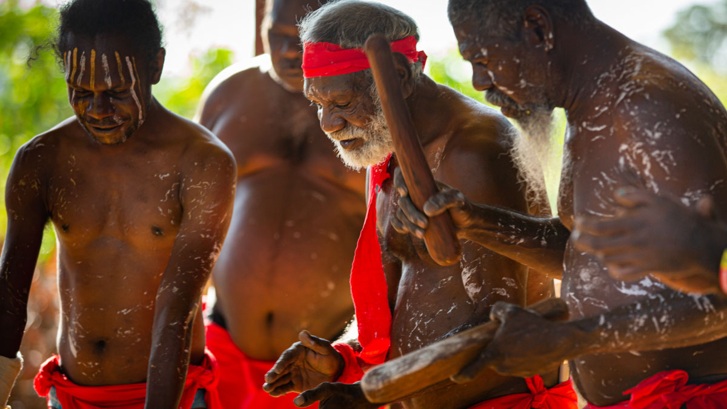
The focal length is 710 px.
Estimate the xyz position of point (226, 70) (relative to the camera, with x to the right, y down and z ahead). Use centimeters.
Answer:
(-75, -73, 388)

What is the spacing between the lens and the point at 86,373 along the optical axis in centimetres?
252

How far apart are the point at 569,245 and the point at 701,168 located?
398 mm

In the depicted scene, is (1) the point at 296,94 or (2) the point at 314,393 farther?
(1) the point at 296,94

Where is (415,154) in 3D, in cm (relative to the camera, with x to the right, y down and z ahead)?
(12, -12, 165)

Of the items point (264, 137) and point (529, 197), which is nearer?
point (529, 197)

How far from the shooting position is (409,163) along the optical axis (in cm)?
166

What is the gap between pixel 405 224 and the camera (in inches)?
68.6

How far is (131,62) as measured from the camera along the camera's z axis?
240cm

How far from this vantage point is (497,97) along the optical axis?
183 cm

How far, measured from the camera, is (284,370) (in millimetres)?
2178

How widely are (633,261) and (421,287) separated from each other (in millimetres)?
990

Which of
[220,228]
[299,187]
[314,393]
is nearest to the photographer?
[314,393]

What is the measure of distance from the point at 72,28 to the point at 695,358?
6.96 ft

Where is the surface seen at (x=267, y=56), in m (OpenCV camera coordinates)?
(-0.52, -0.80, 3.86)

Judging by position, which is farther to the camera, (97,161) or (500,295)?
(97,161)

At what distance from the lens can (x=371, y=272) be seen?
230cm

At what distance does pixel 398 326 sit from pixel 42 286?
16.6 ft

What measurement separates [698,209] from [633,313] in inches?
9.8

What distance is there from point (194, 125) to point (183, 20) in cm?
64

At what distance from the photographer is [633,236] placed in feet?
4.09

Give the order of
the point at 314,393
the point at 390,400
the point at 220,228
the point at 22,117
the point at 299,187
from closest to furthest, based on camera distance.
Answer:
the point at 390,400, the point at 314,393, the point at 220,228, the point at 299,187, the point at 22,117

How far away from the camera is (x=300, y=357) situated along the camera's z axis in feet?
7.29
